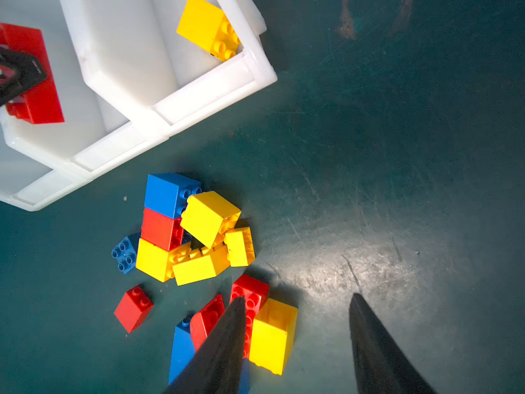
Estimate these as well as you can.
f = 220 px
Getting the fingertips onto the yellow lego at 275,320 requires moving 1.3 cm left, 10.3 cm down and 6.4 cm forward.
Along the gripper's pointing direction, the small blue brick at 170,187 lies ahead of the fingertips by 12.9 cm.
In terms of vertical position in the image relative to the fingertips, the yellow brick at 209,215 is further up.
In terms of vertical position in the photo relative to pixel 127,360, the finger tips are further up.
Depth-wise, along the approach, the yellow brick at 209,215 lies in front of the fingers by 10.8 cm.
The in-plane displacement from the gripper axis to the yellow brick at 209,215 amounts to 7.3 cm left and 2.7 cm down.
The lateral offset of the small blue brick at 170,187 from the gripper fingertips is 11.5 cm left.
